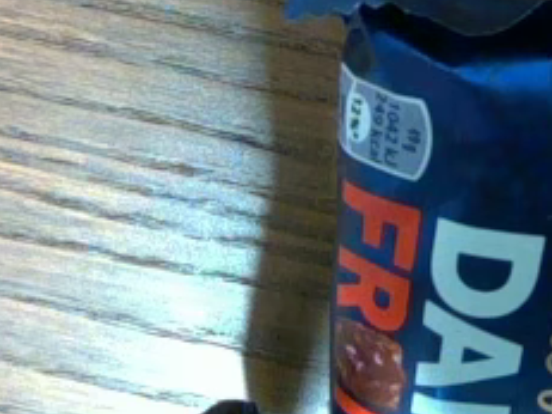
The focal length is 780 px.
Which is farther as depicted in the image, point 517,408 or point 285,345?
point 285,345

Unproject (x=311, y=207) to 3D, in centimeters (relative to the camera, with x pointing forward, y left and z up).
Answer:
(9.0, -0.4, 0.0)

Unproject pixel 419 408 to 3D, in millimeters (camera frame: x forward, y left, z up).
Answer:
(73, -14, -19)

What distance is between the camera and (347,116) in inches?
2.72

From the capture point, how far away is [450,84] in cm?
6.0

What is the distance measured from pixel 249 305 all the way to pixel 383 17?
46 mm

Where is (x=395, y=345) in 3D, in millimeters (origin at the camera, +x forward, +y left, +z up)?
(72, -11, -13)

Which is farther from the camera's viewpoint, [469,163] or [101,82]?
[101,82]

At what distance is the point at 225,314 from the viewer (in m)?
0.100

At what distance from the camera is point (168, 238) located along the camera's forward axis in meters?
0.097

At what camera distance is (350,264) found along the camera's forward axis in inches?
2.92

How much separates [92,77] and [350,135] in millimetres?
34

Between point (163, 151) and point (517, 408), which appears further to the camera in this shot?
point (163, 151)

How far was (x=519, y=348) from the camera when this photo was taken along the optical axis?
0.067 metres

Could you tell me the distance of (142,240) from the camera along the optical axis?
99 millimetres

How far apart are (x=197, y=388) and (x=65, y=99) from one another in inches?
1.57

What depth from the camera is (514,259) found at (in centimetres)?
6.3

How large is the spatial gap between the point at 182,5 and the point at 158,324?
0.041 meters

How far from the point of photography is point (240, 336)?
10.1 cm

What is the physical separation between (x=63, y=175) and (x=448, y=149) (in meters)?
0.052
